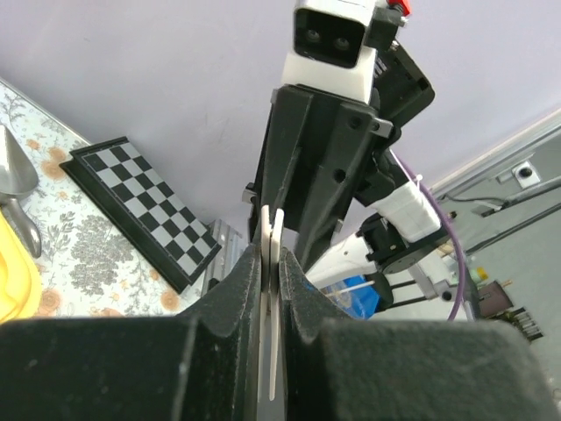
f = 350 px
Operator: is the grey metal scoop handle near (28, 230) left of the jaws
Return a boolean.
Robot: True
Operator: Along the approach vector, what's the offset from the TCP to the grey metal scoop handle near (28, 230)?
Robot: 0.186 m
